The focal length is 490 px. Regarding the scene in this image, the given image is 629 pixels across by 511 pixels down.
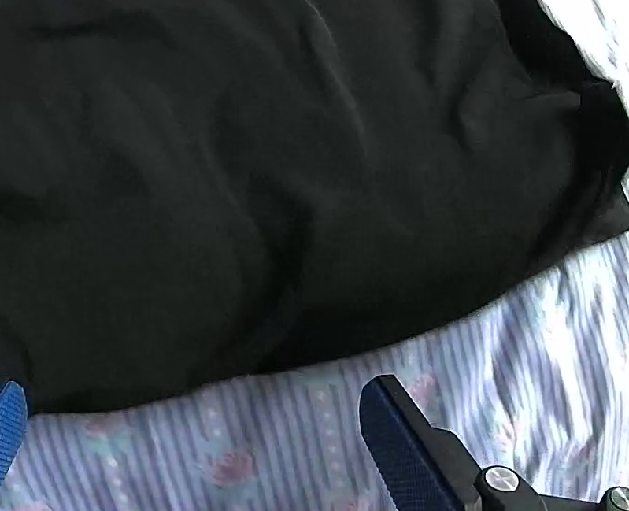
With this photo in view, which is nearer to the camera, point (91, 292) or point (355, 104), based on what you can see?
point (91, 292)

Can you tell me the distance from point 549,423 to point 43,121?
0.331 m

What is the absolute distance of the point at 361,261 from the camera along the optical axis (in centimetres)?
23.1

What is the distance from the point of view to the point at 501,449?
9.80 inches

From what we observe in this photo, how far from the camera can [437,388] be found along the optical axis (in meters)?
0.240

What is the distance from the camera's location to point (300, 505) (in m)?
0.211

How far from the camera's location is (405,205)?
0.244 meters

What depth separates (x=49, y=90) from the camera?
8.07 inches

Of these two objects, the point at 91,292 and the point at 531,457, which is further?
the point at 531,457

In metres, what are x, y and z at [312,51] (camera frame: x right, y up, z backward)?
(0.003, 0.111, -0.250)

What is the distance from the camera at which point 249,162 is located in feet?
0.749

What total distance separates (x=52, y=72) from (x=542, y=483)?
36.5 centimetres

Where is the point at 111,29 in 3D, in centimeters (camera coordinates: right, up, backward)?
(-10.2, 12.2, -22.1)

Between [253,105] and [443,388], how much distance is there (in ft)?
0.572

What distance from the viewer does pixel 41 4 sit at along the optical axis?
0.210 meters

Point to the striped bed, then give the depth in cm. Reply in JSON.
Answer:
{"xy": [198, 505], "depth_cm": 21.0}

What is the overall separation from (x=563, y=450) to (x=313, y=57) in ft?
0.916
